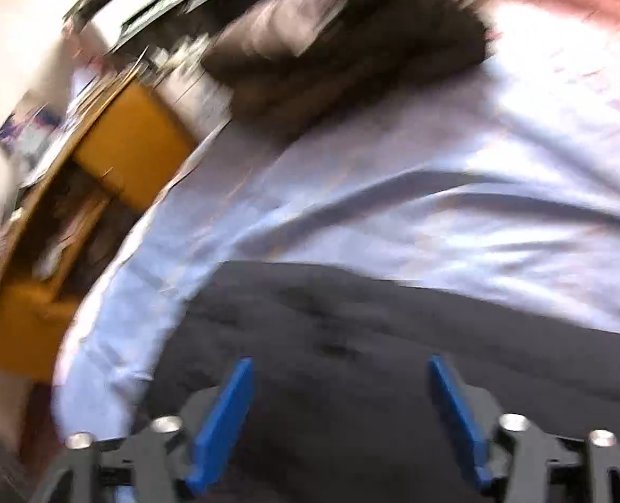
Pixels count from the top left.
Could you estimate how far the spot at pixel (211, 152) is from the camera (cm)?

53.9 cm

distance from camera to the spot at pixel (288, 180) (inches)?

16.4 in

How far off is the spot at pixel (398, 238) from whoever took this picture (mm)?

326 mm

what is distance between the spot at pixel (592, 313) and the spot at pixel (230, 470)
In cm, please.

32.8 cm

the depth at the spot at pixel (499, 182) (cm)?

30.9 cm

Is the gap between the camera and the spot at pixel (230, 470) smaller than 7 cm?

No

